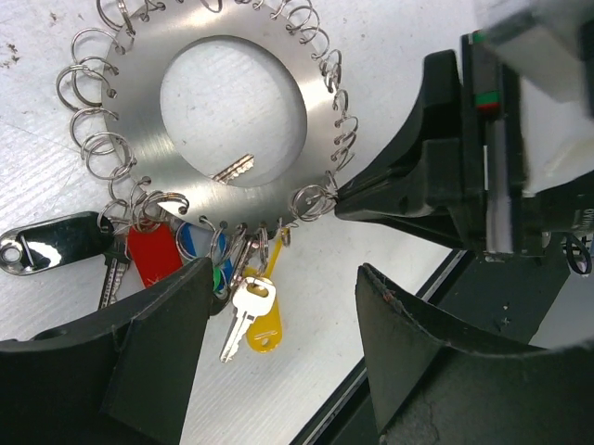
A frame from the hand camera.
Q1. Side of the black-framed key tag @ (50, 245) with respect to the end effector: left or right?
A1. Going by the photo, left.

Q2. How far must the fingertips go to be at the yellow tag @ (264, 334) in inches?
A2. 3.5 inches, roughly.

Q3. How far is the black-framed key tag @ (50, 245) beyond where the jaws currently end, along the gripper axis in inches?
A3. About 0.6 inches along the axis.

